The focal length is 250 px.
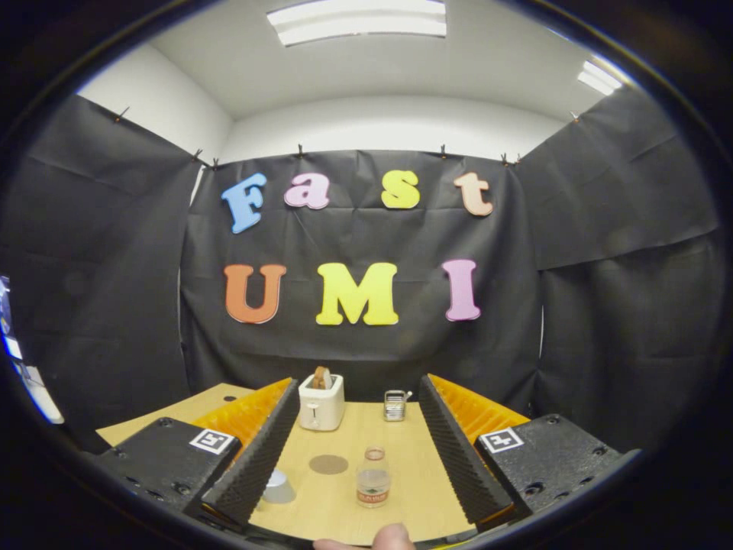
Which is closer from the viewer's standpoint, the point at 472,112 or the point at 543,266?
the point at 543,266

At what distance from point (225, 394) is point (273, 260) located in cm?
75.8

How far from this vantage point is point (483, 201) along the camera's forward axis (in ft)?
4.01

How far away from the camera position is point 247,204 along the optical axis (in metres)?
1.31

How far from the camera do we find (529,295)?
104.3cm

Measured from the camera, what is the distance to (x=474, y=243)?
1136 millimetres

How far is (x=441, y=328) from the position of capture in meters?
1.01

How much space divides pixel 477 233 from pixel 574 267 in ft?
1.75

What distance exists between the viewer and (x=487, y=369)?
95.9 centimetres

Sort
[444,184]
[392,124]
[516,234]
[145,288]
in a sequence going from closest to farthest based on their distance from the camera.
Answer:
[145,288], [516,234], [444,184], [392,124]

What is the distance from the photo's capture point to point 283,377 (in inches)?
38.61

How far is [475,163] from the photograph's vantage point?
1300 mm

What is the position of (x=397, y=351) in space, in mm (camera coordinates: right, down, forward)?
(131, 361, 995)

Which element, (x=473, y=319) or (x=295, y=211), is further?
(x=295, y=211)

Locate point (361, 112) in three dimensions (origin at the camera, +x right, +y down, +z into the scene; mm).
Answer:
(-30, -1680, 1803)

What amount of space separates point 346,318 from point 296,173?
1023mm

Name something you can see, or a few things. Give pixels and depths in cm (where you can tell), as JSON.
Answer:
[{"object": "table", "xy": [337, 520]}, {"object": "clear bottle", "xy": [373, 477]}, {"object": "silvery metal rack", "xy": [395, 405], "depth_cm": 72.1}, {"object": "translucent whitish cup", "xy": [276, 486]}, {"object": "round brown coaster", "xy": [328, 464], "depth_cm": 44.7}, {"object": "cream toaster", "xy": [321, 403], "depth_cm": 62.3}]

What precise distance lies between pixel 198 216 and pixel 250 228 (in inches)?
16.31
